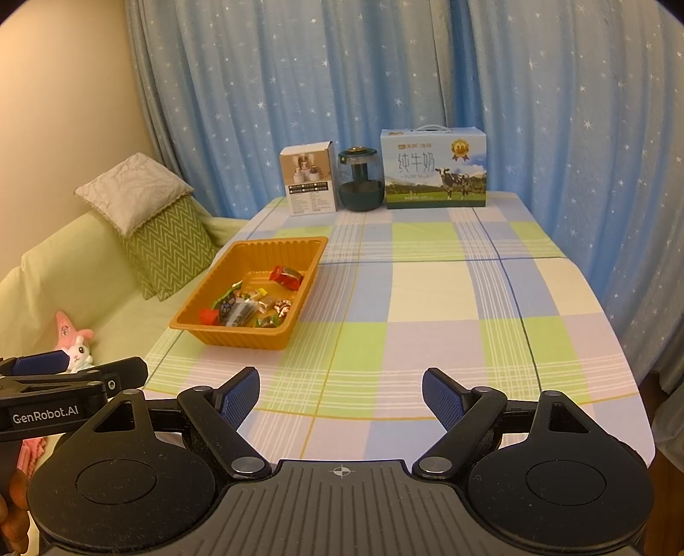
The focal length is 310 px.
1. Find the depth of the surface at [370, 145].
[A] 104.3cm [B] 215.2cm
[A] 104.3cm
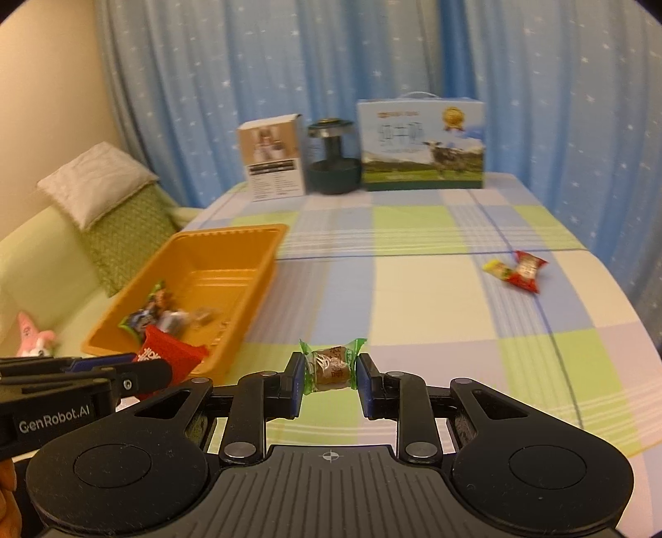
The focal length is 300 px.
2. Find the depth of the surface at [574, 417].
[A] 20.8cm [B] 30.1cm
[A] 20.8cm
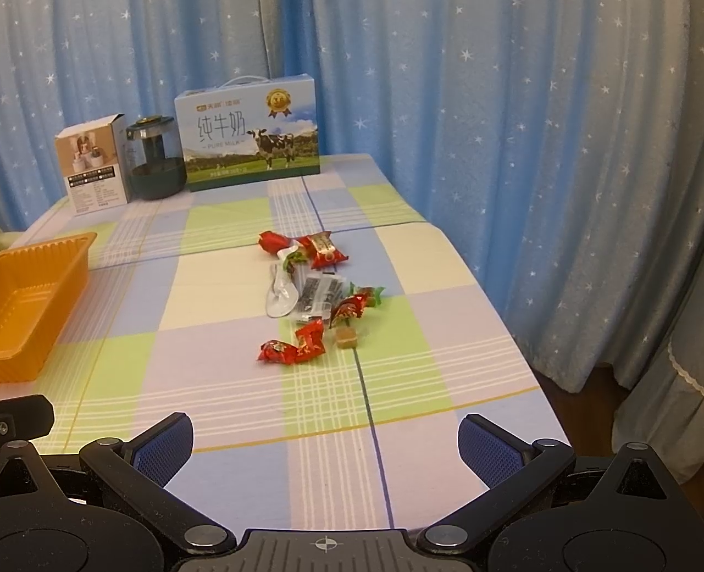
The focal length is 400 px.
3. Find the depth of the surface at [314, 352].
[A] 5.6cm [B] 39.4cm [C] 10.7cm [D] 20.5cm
[B] 39.4cm
